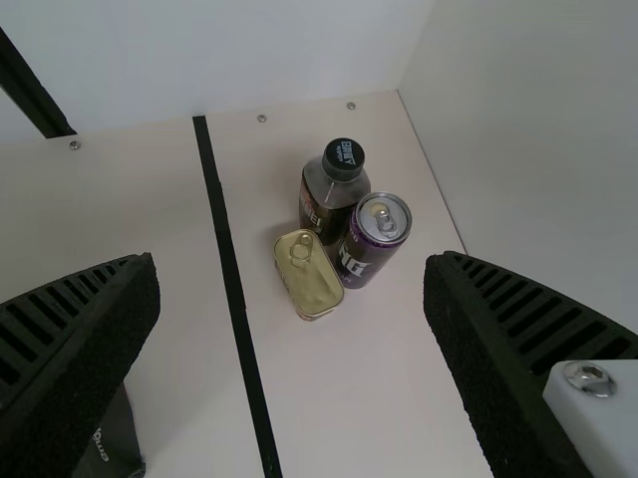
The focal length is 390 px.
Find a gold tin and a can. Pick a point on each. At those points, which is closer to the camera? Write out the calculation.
Gold tin: at (302, 263), depth ≈ 45.2 cm
Can: at (382, 218), depth ≈ 37.1 cm
Comparison: 37.1 < 45.2
Closer to the camera: can
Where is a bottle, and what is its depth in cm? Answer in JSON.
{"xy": [335, 181], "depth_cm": 38.9}
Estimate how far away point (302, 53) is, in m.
0.512
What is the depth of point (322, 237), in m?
0.468
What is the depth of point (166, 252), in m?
0.483
